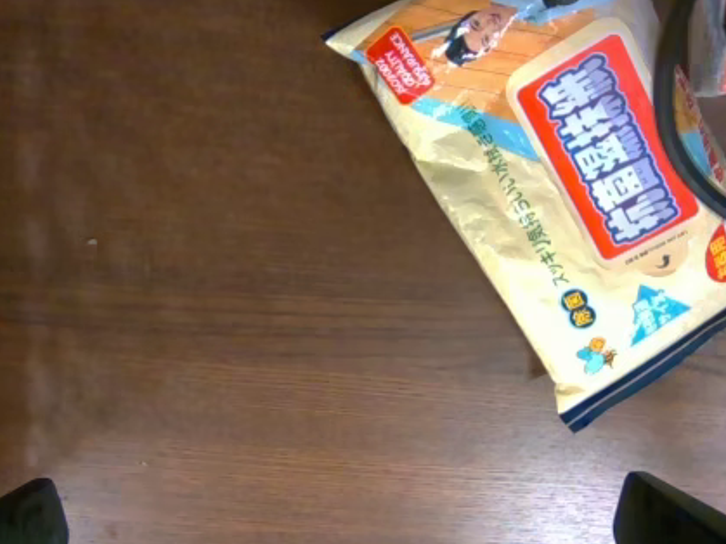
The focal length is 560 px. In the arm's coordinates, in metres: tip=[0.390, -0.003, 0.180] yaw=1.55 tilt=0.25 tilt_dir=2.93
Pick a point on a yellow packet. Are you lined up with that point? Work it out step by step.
Yellow packet: at (506, 73)
Going straight down, the gripper lands at: (325, 296)
Error right in the picture ≈ 0.074 m
Error up in the picture ≈ 0.101 m
Picture right, in the arm's axes = (cos(yaw), sin(yaw)) = (cos(1.55), sin(1.55)) = (0.021, 1.000)
Picture up, in the arm's axes = (-sin(yaw), cos(yaw)) = (-1.000, 0.021)
Move = error right × picture right + error up × picture up = 0.074 × (0.021, 1.000) + 0.101 × (-1.000, 0.021) = (-0.099, 0.076) m
Goal = tip + move = (0.390, -0.003) + (-0.099, 0.076) = (0.291, 0.073) m
Distance to move = √((-0.099)² + 0.076²) = 0.125 m
Lined up (within 0.02 m)? 0.125 ≥ 0.02, so no
